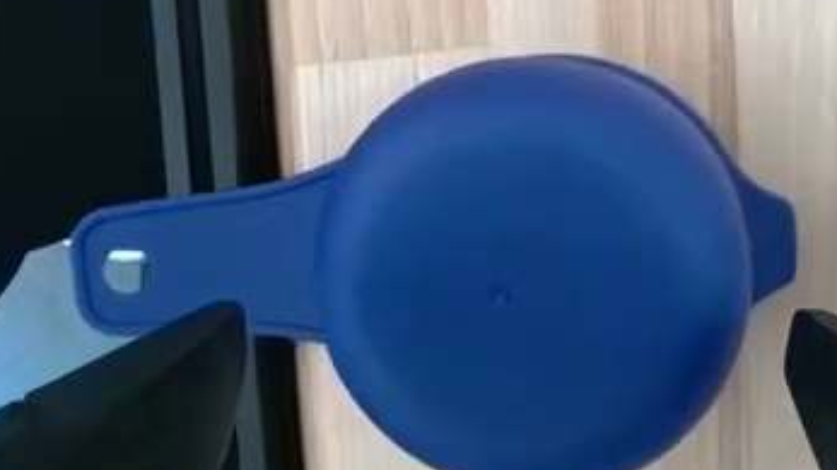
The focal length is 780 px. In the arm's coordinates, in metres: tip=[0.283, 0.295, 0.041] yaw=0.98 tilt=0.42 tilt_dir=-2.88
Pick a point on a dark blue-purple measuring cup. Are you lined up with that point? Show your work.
Dark blue-purple measuring cup: at (534, 275)
Spot straight below the gripper: (531, 336)
Gap right in the picture ≈ 0.001 m
Gap up in the picture ≈ 0.009 m
Picture right, in the arm's axes = (cos(yaw), sin(yaw)) = (cos(0.98), sin(0.98)) = (0.557, 0.830)
Picture up, in the arm's axes = (-sin(yaw), cos(yaw)) = (-0.830, 0.557)
Move = gap right * picture right + gap up * picture up = 0.001 * (0.557, 0.830) + 0.009 * (-0.830, 0.557) = (-0.007, 0.006) m
Goal = tip + move = (0.283, 0.295) + (-0.007, 0.006) = (0.276, 0.301) m
Length of the move = sqrt((-0.007)^2 + 0.006^2) = 0.009 m
Lined up (within 0.02 m)? 0.009 < 0.02, so yes
